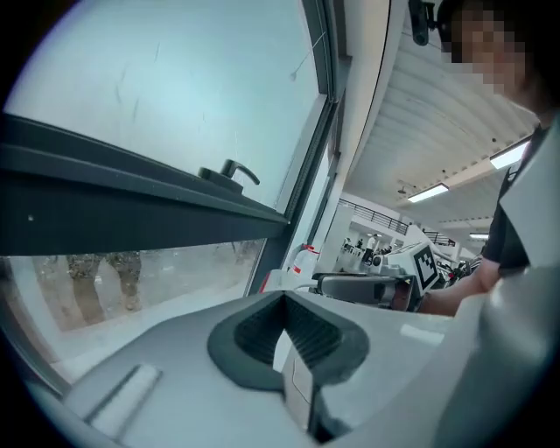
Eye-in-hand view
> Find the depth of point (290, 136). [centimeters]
50.0 centimeters
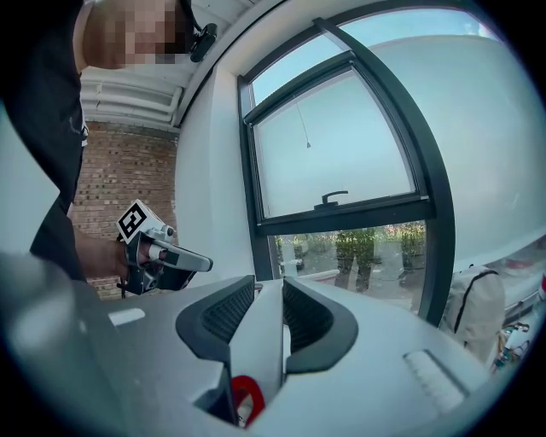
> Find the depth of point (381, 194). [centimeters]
44.8 centimeters
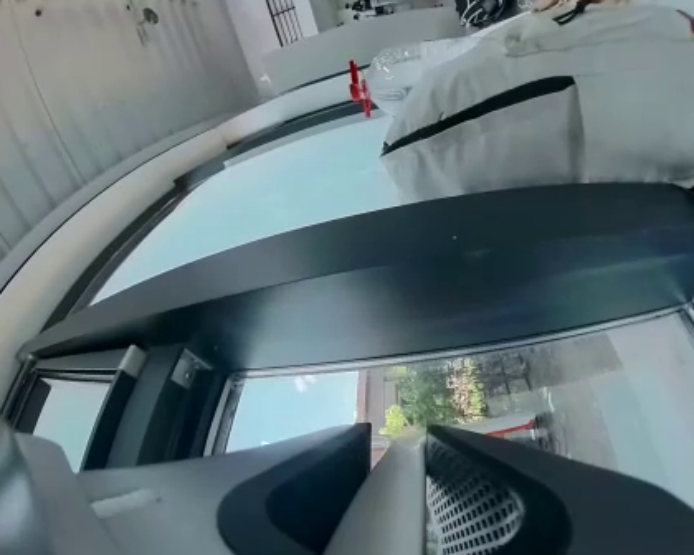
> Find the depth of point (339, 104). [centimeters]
237.7 centimeters
